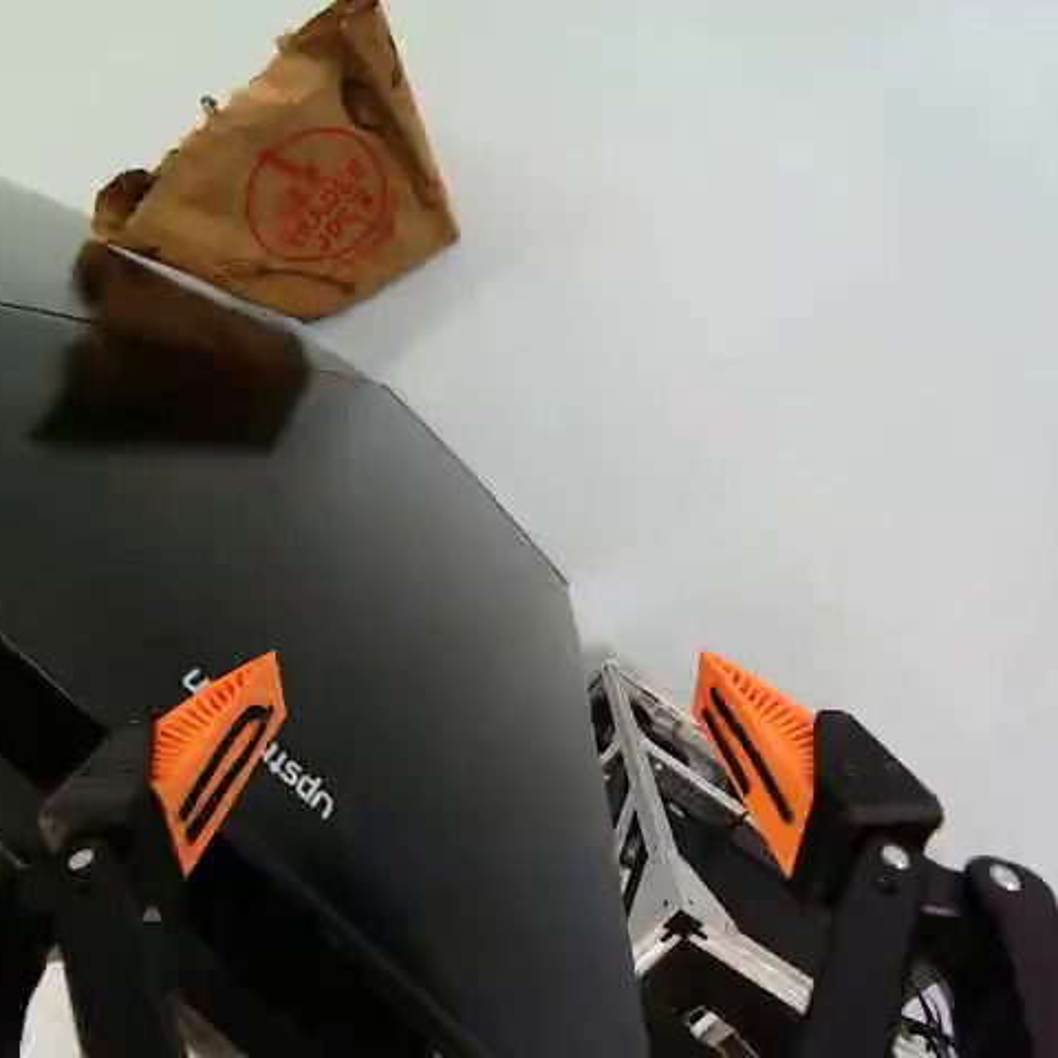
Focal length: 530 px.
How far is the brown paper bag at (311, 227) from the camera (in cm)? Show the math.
Real size ≈ 31.3 cm
Opposite edges: (228, 105), (359, 298)
Size in pixels = sqrt((359 - 228)^2 + (298 - 105)^2) = 233 px
Distance = focal length * real size / size in pixels = 530 * 31.3 / 233 = 71.2 cm
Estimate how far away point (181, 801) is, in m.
0.12
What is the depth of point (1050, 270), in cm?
77.2
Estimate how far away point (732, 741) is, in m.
0.15
